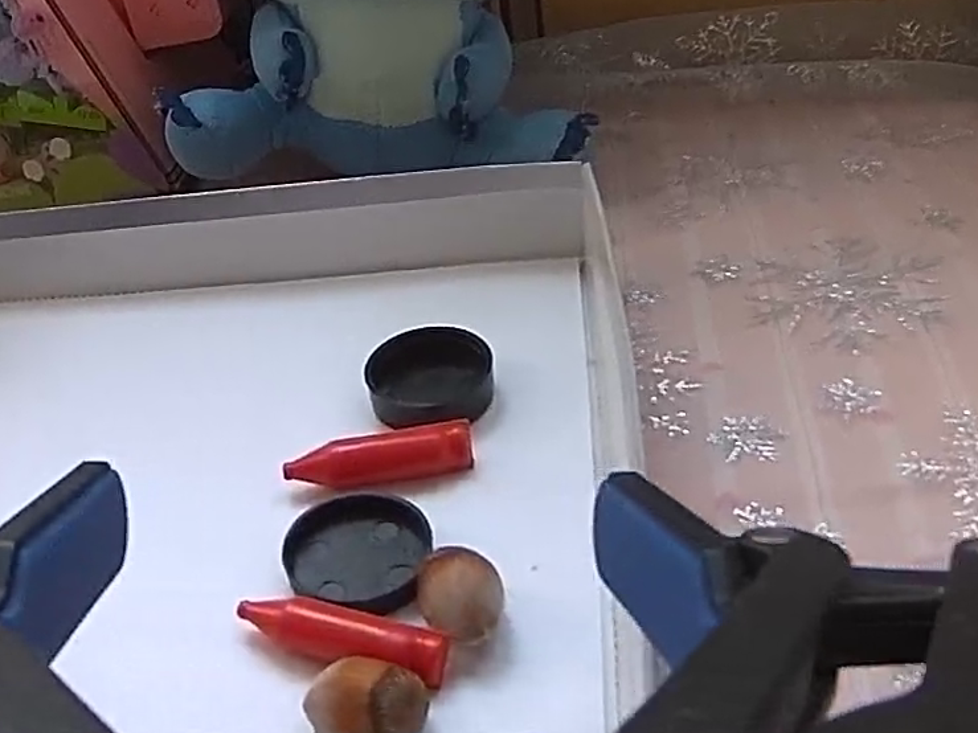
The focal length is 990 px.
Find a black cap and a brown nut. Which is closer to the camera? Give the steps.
Black cap: pixel (421, 377), depth: about 25.9 cm
Brown nut: pixel (363, 699), depth: about 16.8 cm
Depths: 16.8 < 25.9
Answer: brown nut
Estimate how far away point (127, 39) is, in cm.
39.6
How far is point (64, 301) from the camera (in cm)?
34.1
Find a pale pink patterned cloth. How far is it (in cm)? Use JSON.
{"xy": [878, 347], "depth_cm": 25.0}
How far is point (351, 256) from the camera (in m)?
0.320
